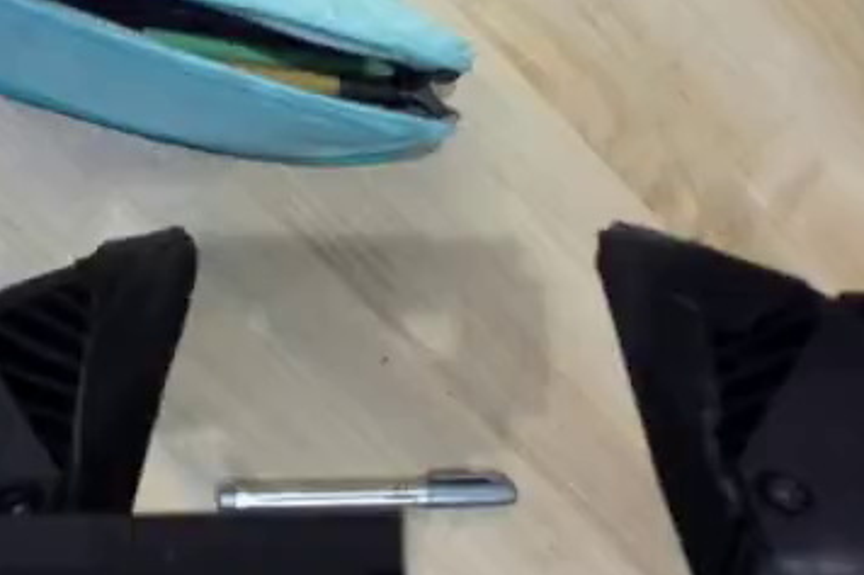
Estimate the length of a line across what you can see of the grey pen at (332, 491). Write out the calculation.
Actual size ≈ 14.2 cm
Edge pixels: (217, 494), (515, 487)
Apparent size = √((515 - 217)² + (494 - 487)²) = 298 px
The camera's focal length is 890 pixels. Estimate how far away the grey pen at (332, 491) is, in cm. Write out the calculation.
Depth = focal length × actual size / apparent size = 890 × 14.2 / 298 = 42.4 cm
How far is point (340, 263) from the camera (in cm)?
42.4
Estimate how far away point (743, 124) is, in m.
0.469
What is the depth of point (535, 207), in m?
0.445
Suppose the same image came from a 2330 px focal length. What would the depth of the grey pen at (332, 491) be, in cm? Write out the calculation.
Depth = focal length × actual size / apparent size = 2330 × 14.2 / 298 = 111.0 cm
